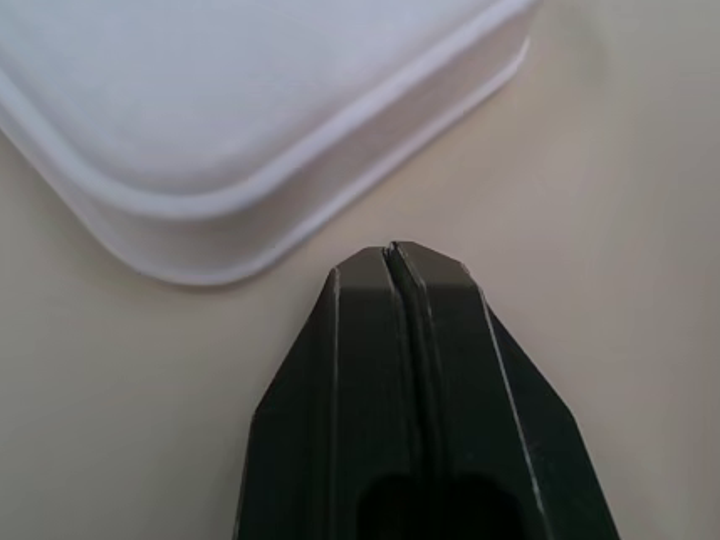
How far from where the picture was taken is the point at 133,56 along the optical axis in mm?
80

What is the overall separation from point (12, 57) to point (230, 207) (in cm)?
3.3

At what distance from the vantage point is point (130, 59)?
80 millimetres

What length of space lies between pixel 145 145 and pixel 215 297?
0.028 metres

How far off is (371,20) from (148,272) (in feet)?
0.153

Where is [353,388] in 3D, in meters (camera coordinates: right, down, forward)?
(-0.001, 0.011, 0.061)

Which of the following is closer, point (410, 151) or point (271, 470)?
point (271, 470)

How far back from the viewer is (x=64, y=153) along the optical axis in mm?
76

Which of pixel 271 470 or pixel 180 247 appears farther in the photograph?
pixel 180 247

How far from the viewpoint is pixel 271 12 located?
8.6 centimetres

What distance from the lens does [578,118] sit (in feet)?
0.388

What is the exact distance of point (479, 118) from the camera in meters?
0.116

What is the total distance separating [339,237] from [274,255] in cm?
1.2

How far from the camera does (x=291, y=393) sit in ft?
0.217

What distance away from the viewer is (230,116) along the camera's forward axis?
0.078 metres

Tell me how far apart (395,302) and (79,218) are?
53 mm

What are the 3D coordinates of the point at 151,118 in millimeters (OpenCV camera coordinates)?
(-24, -18, 76)

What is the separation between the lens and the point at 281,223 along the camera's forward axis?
0.093 meters

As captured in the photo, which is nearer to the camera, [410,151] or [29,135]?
[29,135]

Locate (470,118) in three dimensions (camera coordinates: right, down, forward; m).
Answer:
(0.019, -0.027, 0.115)

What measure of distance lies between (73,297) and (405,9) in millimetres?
62
